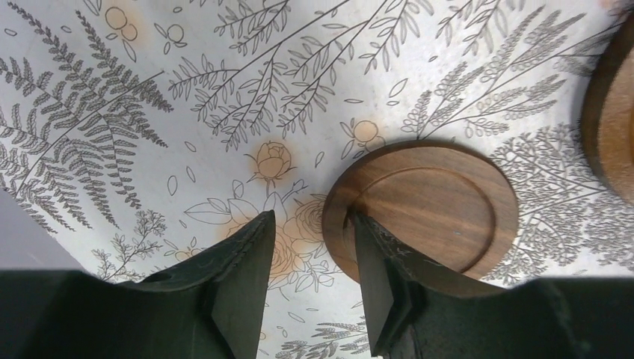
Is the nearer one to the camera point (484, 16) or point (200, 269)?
point (200, 269)

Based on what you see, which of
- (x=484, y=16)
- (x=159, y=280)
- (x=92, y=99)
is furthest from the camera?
(x=92, y=99)

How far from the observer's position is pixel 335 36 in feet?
0.395

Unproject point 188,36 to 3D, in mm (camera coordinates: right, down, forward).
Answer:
(-51, -58, 126)

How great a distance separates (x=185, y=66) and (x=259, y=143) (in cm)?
4.4

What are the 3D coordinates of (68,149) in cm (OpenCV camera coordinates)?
(-12.6, -1.7, 16.0)

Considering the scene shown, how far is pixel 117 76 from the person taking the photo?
13.8cm

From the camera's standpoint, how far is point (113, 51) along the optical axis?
0.435ft

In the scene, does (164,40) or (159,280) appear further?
(164,40)

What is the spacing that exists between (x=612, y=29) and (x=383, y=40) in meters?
0.077

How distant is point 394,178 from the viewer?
0.141 m

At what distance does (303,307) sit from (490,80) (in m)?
0.158

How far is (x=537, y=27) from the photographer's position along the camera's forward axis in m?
0.111

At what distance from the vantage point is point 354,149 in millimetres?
142

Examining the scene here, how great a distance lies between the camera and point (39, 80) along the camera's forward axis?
5.63 inches

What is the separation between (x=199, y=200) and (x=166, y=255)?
5.0 cm

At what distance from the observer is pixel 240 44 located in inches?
4.95

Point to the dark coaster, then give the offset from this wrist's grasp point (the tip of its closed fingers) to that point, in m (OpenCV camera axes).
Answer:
(430, 209), offset (0.053, -0.007, -0.003)
